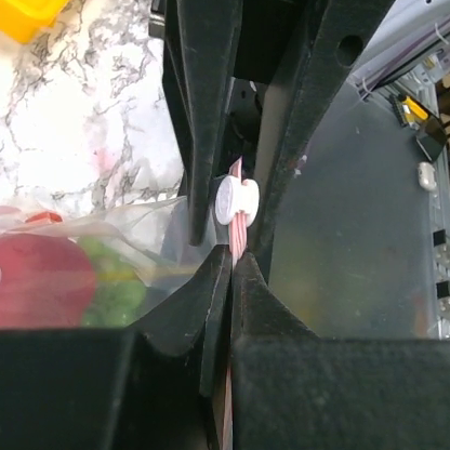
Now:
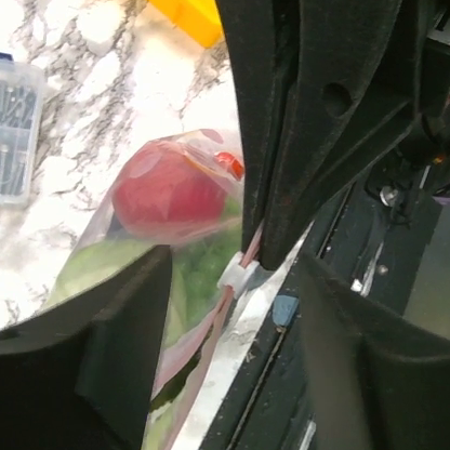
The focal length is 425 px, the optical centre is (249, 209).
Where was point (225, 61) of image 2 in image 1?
[48, 57]
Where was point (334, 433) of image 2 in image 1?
on the gripper
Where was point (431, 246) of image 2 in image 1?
[280, 216]
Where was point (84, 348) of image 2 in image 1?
on the gripper
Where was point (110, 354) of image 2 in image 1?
on the gripper
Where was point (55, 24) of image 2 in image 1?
out of view
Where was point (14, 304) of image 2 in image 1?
out of view
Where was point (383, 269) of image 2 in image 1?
hidden
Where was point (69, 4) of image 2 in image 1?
out of view
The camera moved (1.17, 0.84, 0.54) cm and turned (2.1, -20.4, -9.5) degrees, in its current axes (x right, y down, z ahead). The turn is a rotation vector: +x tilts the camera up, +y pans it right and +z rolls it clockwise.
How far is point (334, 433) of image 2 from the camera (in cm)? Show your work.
Same point in image 1: it moves with the camera, so can't triangulate
Depth by eye ≈ 8.0 cm
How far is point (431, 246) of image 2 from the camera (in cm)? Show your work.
Same point in image 1: (280, 216)
Lens distortion: small
Corrected for the turn = (280, 216) rotated by (-2.1, 20.4, 9.5) degrees = (440, 252)
Shift in x = 440 - 431 = 9 px, too small to triangulate
Depth by eye ≈ 55.1 cm
